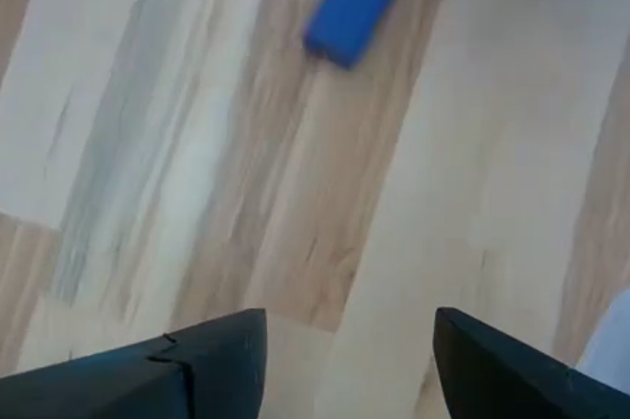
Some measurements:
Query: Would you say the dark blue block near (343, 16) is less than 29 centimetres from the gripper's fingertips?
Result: yes
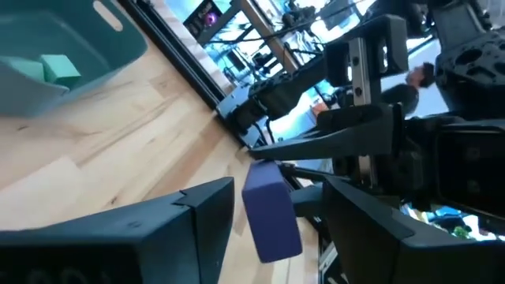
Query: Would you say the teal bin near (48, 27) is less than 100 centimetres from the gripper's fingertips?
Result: yes
